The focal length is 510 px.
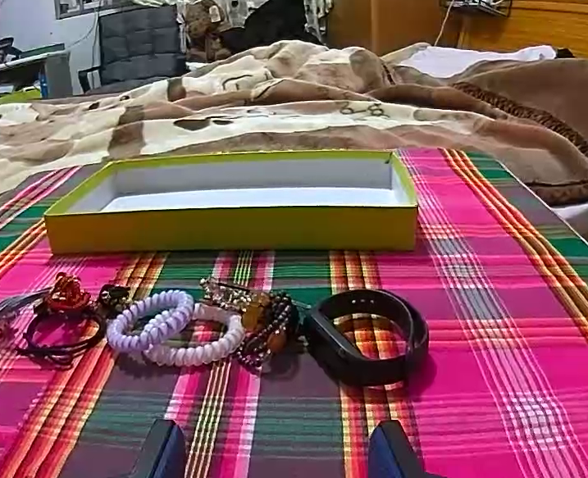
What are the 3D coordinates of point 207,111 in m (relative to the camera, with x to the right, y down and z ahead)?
(-0.213, -0.323, 1.224)

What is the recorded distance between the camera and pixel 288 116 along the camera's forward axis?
1104 millimetres

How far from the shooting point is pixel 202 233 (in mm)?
356

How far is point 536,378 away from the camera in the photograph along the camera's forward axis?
220mm

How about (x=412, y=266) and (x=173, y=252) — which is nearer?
(x=412, y=266)

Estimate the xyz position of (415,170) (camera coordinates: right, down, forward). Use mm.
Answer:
(130, -76, 533)

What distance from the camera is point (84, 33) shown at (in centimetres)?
255.6

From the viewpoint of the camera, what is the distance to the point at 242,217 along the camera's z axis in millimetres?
348

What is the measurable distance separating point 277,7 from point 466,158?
2397 mm

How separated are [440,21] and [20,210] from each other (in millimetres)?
2095

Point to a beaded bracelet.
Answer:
(265, 326)

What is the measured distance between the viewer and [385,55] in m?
2.13

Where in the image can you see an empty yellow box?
[234,204]

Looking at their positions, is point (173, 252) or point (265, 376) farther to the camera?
point (173, 252)

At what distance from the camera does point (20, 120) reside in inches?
53.82

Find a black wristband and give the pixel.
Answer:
(366, 335)

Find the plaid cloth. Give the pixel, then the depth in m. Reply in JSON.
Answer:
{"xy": [523, 414], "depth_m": 0.198}

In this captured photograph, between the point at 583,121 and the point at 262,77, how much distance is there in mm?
961

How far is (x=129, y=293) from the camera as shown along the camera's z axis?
0.29 meters

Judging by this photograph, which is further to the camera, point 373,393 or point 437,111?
point 437,111

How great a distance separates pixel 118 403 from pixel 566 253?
12.63 inches
